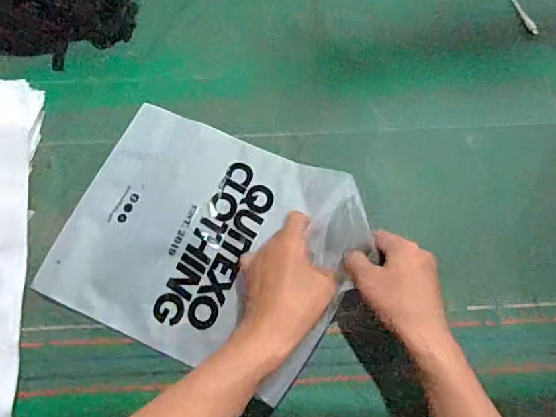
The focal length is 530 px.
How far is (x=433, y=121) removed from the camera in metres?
0.629

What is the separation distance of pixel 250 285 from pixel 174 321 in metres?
0.118

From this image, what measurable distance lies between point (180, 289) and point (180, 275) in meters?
0.015

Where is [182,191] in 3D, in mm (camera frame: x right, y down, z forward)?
(-110, -20, 618)

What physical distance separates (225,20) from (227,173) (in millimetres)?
233

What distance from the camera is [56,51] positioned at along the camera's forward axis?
683 millimetres

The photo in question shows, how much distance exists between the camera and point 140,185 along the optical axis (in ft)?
2.040

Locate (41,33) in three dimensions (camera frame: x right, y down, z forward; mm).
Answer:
(-309, -229, 681)

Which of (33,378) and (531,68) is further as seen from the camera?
(531,68)

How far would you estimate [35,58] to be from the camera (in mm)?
673

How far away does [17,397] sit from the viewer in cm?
52.0

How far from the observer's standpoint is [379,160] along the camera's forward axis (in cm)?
62.5

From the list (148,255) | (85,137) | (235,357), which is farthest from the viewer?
(85,137)

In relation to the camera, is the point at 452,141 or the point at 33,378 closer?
the point at 33,378

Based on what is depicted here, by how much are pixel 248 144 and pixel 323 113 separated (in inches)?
4.05

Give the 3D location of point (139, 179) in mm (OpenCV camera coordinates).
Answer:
(-162, -35, 624)

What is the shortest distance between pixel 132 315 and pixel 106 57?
0.341m

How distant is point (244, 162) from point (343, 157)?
11.9 cm

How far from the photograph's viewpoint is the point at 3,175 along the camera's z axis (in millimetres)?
573

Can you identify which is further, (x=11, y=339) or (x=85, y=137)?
(x=85, y=137)

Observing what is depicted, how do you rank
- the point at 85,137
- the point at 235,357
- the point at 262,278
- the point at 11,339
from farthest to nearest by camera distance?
the point at 85,137 > the point at 11,339 > the point at 262,278 > the point at 235,357

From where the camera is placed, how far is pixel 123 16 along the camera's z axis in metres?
0.702

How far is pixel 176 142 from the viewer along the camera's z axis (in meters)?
0.638
